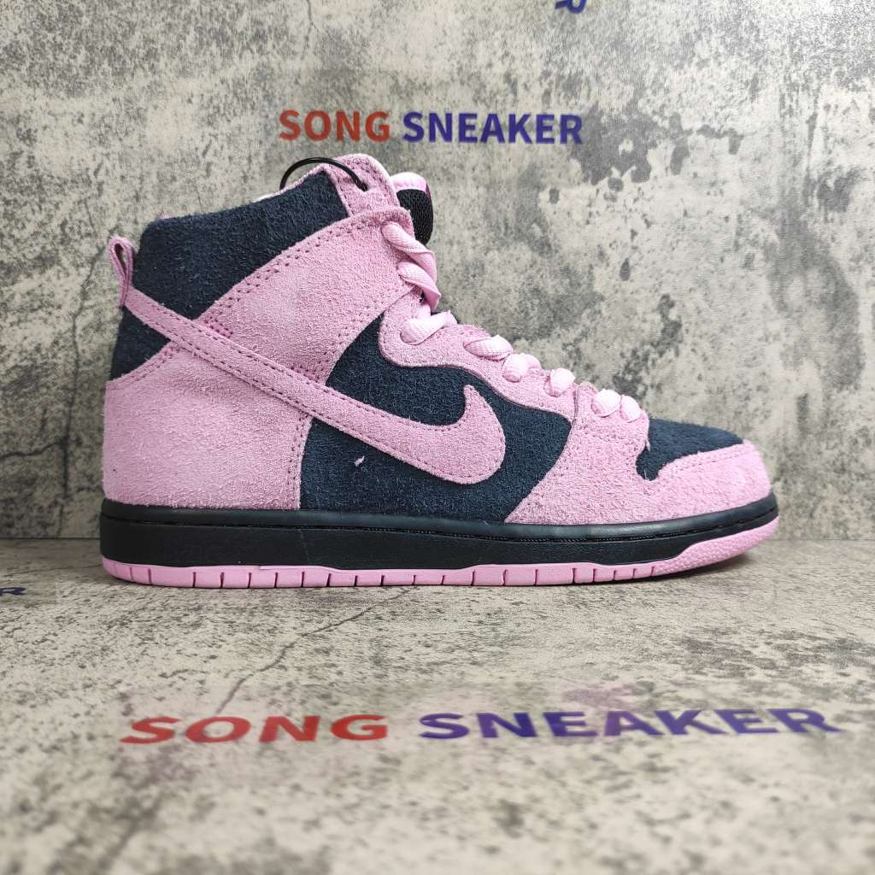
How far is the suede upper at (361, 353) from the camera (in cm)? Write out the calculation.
Edges: (105, 425), (759, 453)
Physical size ~ 28.6 cm
Size in pixels = sqrt((759 - 105)**2 + (453 - 425)**2) = 655 px
Focal length ~ 840 px
Depth = focal length * physical size / size in pixels = 840 * 28.6 / 655 = 36.7 cm
